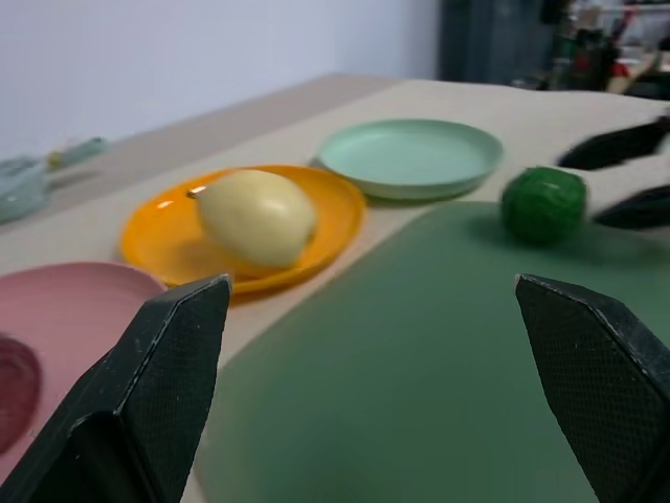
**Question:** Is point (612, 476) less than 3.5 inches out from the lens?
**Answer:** yes

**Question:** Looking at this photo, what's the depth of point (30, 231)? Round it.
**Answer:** roughly 15 inches

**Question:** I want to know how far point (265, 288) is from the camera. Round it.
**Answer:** roughly 11 inches

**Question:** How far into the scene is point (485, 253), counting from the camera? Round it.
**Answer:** roughly 12 inches

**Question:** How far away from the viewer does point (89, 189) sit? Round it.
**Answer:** roughly 19 inches

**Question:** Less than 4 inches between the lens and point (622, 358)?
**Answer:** yes

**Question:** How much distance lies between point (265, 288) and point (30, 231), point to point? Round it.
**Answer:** roughly 11 inches

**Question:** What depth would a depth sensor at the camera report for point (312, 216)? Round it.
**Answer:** roughly 12 inches

